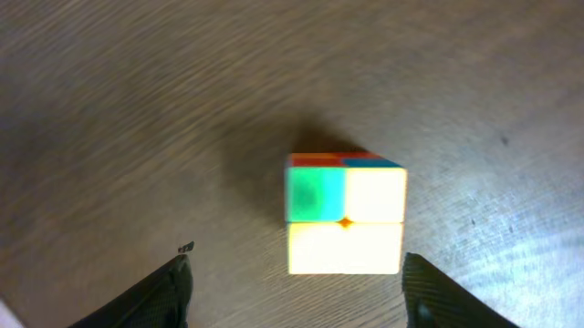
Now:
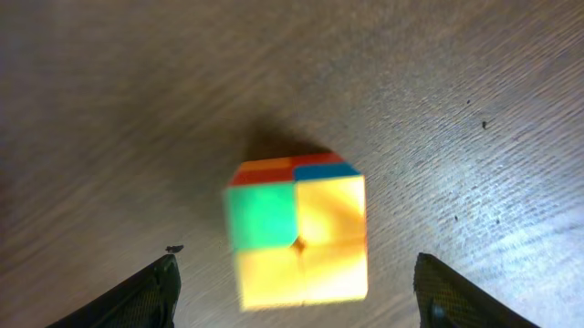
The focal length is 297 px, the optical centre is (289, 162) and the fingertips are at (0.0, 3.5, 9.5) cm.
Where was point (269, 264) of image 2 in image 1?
[318, 236]
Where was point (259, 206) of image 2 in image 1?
[315, 185]
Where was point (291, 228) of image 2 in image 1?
[340, 207]
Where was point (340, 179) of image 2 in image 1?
[386, 169]
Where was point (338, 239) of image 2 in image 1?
[379, 220]
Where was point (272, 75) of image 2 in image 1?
[323, 80]
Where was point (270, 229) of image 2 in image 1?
[322, 205]
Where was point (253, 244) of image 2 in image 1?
[305, 218]
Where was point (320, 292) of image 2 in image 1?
[359, 265]
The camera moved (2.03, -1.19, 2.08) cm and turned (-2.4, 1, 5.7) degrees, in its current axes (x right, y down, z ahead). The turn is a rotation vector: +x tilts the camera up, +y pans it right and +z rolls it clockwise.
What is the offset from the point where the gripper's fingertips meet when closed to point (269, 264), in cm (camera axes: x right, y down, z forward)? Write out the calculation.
Match in image 1: (318, 236)
Lens distortion: small
Without the rotation = (318, 236) rotated by (2.4, -1, -5.7) degrees = (319, 220)
Disparity in x = 319 - 269 = 50 px
Pixels from centre = 319 - 289 = 30 px
Depth = (focal length * move right - pixels from centre * move ahead) / disparity = (297 * 2.03 - 30 * 2.08) / 50 = (602.91 - 62.4) / 50 = 540.51 / 50 = 10.8 cm
Right of the camera = (x - centre x) * depth / focal length = (269 - 289) * 10.8 / 297 = -0.7 cm
Down from the camera = (y - centre y) * depth / focal length = (264 - 162) * 10.8 / 297 = 3.7 cm
From the fingertips = (right, down, depth) - fingertips = (-0.7, 3.7, 10.8) - (0.0, 3.5, 9.5) = (-0.7, 0.2, 1.3) cm
Between the fingers? maybe
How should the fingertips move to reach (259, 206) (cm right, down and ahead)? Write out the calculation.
Match in image 1: (315, 185)
Lens distortion: small
Without the rotation = (315, 185) rotated by (2.4, -1, -5.7) degrees = (311, 170)
Disparity in x = 311 - 259 = 52 px
Pixels from centre = 311 - 289 = 22 px
Depth = (focal length * move right - pixels from centre * move ahead) / disparity = (297 * 2.03 - 22 * 2.08) / 52 = (602.91 - 45.76) / 52 = 557.15 / 52 = 10.7 cm
Right of the camera = (x - centre x) * depth / focal length = (259 - 289) * 10.7 / 297 = -1.1 cm
Down from the camera = (y - centre y) * depth / focal length = (206 - 162) * 10.7 / 297 = 1.6 cm
From the fingertips = (right, down, depth) - fingertips = (-1.1, 1.6, 10.7) - (0.0, 3.5, 9.5) = (-1.1, -1.9, 1.2) cm
Between the fingers? no
